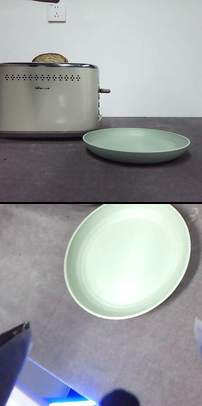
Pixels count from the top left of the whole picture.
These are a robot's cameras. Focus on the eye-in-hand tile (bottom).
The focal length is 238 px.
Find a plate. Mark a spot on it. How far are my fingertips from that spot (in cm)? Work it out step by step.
Where the fingertips would meet: pixel (115, 328), depth ≈ 13.4 cm
Plate: pixel (127, 257), depth ≈ 36.6 cm
Forward = object depth − fingertip depth = 36.6 − 13.4 = 23.2 cm
Right of the fingertips ≈ 1.8 cm
Down from the fingertips ≈ -6.4 cm
Distance = √(forward² + right² + down²) = √(23.2² + 1.8² + (-6.4)²) = 24.1 cm
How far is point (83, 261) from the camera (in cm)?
39.2
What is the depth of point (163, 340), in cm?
31.7
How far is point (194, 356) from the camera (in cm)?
29.7
